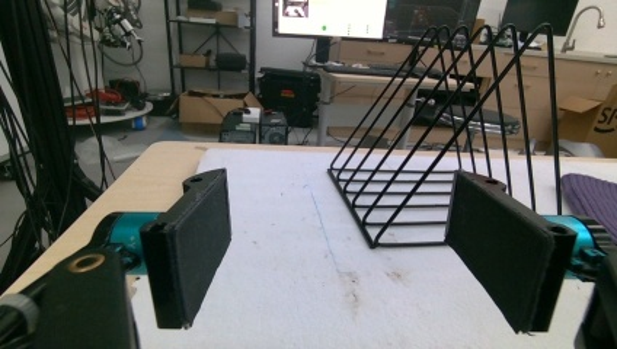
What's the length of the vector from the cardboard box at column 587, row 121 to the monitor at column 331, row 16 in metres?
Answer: 2.32 m
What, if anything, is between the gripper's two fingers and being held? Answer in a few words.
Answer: Nothing, the gripper is empty.
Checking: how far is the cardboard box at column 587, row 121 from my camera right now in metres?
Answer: I'd estimate 2.51 m.
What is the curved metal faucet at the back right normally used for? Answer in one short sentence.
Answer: It is used to supply running water at a sink.
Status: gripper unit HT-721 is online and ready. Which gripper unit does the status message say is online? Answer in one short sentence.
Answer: The gripper unit online is HT-721.
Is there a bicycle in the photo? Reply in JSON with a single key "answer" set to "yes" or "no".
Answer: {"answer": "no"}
